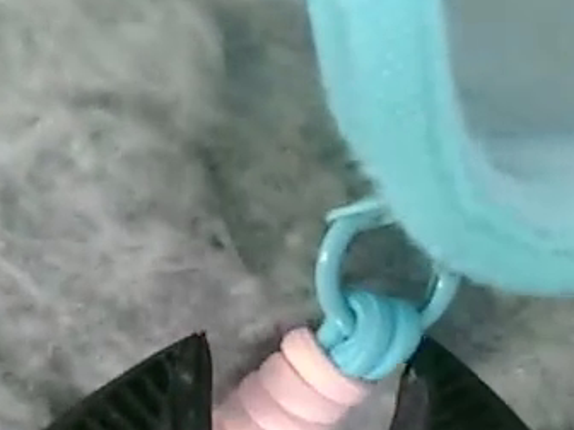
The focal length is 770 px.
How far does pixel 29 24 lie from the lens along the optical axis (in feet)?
0.389

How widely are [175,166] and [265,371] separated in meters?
0.037

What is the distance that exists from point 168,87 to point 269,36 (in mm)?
18

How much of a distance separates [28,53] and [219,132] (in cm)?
3.2

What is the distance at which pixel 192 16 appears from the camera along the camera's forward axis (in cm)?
11.7

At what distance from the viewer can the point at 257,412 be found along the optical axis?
127 mm

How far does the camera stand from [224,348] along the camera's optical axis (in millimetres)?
132

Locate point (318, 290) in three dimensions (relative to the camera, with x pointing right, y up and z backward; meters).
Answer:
(0.005, -0.012, -0.125)

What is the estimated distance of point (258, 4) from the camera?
11.6 cm

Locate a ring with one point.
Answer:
(349, 249)

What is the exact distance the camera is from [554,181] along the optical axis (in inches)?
4.63

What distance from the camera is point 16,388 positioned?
0.450 feet

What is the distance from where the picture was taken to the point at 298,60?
0.386 ft

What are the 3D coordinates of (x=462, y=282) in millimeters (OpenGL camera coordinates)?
(29, -11, -126)

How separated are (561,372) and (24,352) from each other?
93mm
